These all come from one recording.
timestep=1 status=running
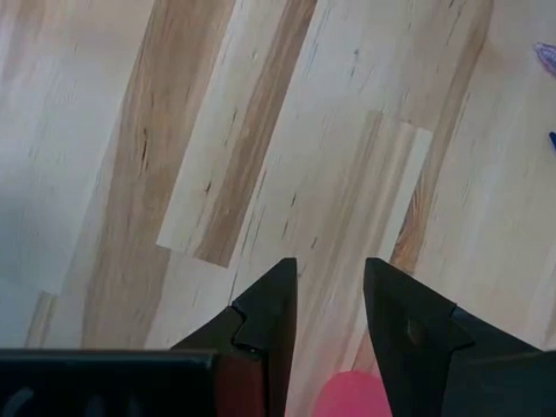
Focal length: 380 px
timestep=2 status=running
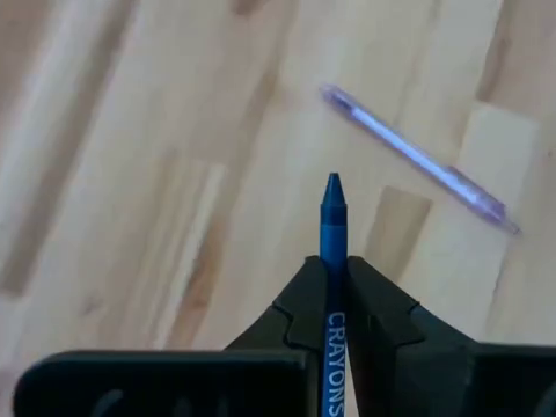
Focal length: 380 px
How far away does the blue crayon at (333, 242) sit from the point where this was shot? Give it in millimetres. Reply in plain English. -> It's about 97 mm away.
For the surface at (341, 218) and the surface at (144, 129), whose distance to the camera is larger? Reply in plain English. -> My answer is the surface at (144, 129).
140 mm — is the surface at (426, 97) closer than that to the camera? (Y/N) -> N
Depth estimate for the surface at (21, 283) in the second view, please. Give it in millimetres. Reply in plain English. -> I'd estimate 227 mm.
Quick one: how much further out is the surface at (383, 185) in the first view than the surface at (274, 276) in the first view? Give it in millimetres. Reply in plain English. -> I'd say 121 mm.
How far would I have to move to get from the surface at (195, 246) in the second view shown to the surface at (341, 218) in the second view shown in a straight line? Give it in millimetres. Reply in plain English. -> Just about 145 mm.
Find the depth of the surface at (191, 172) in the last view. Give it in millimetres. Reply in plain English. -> 230 mm from the camera.
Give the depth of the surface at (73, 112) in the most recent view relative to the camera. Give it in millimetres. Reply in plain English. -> Around 236 mm.
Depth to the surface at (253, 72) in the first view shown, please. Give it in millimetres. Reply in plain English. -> 215 mm from the camera.
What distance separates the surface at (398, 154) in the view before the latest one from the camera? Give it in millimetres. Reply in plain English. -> The depth is 212 mm.
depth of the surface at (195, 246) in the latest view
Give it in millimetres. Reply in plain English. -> The surface at (195, 246) in the latest view sits about 226 mm away.
